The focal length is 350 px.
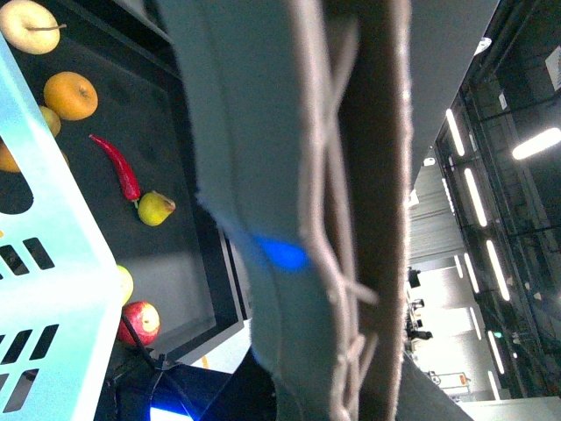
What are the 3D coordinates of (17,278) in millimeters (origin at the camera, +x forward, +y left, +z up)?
(250, 189, -46)

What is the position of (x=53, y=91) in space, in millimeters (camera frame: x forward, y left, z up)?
(575, 377, 205)

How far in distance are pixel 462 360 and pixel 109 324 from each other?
0.221 metres

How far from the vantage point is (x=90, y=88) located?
2.033 ft

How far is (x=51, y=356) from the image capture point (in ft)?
0.706

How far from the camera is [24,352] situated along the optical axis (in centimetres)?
23.3

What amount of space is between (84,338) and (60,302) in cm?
3.8

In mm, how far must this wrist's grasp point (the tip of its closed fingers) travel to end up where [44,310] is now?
229

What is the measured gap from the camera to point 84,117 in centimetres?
67.3

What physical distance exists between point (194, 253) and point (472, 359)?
0.888 metres

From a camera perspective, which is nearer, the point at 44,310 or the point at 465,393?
the point at 465,393

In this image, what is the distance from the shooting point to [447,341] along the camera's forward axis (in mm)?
79

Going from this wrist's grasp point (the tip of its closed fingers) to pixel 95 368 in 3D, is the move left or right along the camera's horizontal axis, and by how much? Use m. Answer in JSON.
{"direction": "left", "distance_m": 0.119}

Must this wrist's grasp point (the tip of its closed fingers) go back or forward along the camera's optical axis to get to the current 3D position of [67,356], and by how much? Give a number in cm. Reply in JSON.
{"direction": "forward", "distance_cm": 11.1}

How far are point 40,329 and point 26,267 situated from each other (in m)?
0.050

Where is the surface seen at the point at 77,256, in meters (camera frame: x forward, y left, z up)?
(0.230, 0.134, -0.028)

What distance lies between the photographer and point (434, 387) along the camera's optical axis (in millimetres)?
84

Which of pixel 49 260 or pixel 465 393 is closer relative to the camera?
pixel 465 393

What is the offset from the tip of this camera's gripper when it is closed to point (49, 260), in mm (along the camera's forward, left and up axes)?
(138, 168, -10)

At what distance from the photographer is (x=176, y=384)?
0.066m

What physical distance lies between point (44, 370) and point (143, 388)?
202 mm

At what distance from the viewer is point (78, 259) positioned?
0.231 metres

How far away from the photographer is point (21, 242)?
230 millimetres

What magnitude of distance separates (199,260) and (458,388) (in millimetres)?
896
